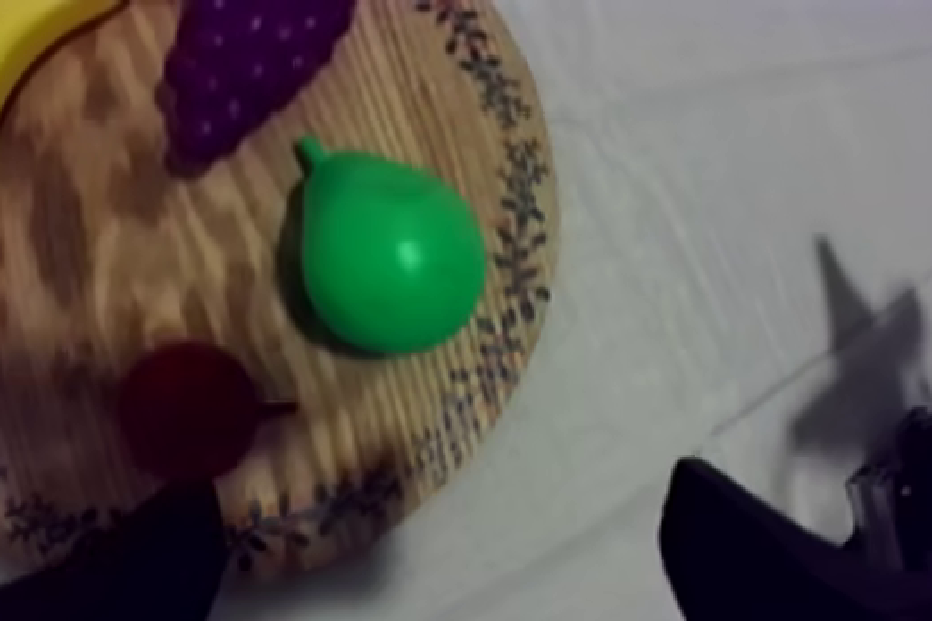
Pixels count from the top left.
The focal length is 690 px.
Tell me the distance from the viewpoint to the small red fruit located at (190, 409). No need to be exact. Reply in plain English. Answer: The camera sees the small red fruit located at (190, 409) at a depth of 22 cm.
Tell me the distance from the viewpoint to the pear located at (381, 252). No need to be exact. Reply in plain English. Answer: The camera sees the pear located at (381, 252) at a depth of 23 cm.
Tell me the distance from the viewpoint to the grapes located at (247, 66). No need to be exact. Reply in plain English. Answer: The camera sees the grapes located at (247, 66) at a depth of 23 cm.
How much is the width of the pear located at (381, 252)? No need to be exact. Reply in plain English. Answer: In reality, the pear located at (381, 252) is 6 cm wide.
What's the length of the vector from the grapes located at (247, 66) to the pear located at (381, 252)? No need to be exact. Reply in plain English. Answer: distance from the grapes located at (247, 66) to the pear located at (381, 252) is roughly 9 cm
